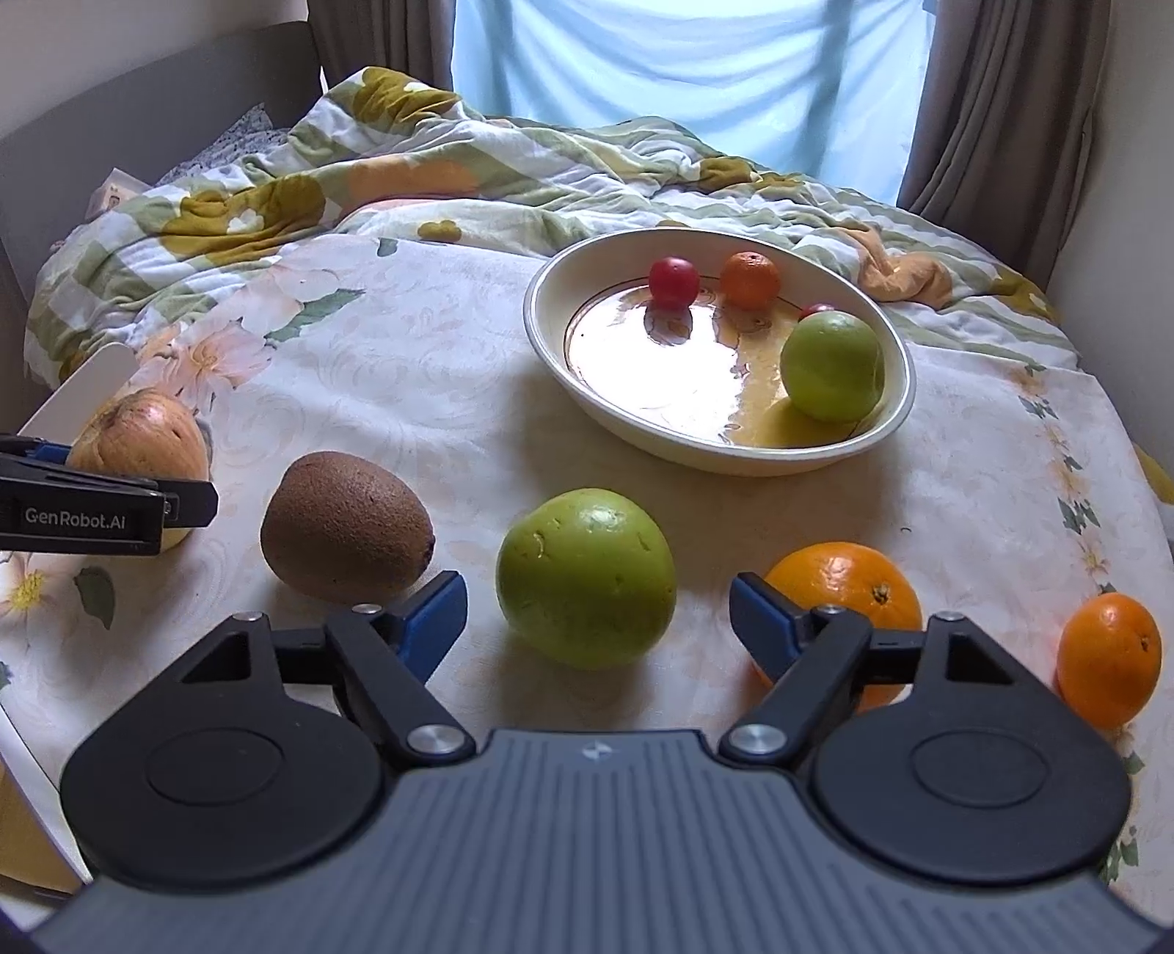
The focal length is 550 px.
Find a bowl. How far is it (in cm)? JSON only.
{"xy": [593, 269], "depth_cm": 29.8}
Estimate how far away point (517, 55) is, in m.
1.238
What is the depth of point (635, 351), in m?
0.272
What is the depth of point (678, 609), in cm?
18.2
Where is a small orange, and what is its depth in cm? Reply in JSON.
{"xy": [748, 279], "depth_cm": 29.3}
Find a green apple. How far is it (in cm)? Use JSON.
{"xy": [585, 568], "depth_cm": 14.2}
